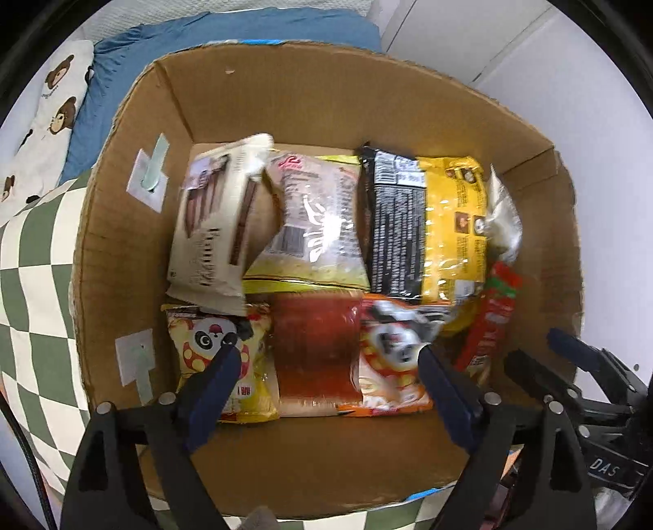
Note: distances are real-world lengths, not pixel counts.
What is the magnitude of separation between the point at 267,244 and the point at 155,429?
0.413 feet

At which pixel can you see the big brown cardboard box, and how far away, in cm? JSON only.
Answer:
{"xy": [285, 102], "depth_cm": 14.3}

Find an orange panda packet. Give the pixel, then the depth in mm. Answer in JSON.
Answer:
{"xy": [392, 350], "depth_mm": 164}

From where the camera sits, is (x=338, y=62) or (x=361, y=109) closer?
(x=338, y=62)

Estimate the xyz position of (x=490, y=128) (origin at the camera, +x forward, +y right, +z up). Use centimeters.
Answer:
(14.2, 13.4, 12.0)

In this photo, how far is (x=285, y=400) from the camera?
16.9 centimetres

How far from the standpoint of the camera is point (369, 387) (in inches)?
6.95

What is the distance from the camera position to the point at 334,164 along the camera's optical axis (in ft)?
0.574

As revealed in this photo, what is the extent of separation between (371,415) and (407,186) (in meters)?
0.187

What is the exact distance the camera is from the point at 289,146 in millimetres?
197

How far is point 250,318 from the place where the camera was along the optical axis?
0.505ft

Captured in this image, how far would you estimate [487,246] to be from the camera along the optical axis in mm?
172

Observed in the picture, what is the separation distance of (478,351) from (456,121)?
7.61 inches

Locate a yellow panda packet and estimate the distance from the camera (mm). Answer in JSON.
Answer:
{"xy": [212, 338], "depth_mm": 148}

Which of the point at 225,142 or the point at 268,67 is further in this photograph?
the point at 225,142

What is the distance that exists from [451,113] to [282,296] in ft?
0.599

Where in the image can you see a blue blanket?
[234,27]

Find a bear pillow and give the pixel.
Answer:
(53, 106)

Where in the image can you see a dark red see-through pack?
[316,350]

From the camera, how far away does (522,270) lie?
0.190 meters

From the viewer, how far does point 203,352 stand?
0.478ft

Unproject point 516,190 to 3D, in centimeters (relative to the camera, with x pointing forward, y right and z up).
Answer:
(19.0, 19.7, 8.9)
